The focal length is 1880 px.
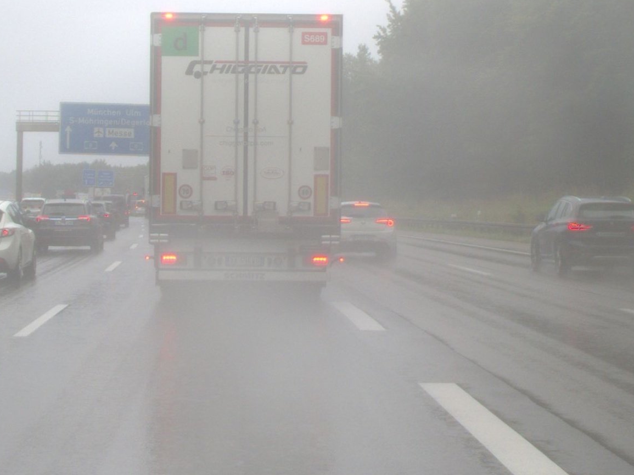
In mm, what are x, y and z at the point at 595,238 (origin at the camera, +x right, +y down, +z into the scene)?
(5336, 10, 36210)

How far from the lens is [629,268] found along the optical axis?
36.4 m

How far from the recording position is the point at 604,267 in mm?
36092

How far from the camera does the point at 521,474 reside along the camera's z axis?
10406mm

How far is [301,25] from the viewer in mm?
25189

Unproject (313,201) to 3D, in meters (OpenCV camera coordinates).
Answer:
(-0.05, -0.49, 25.19)

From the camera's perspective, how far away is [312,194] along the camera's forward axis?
25.0 metres

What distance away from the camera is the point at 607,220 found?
36.4m

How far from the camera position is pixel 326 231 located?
82.7 feet

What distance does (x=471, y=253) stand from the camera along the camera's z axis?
25106 mm

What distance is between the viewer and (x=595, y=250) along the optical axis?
36199 mm
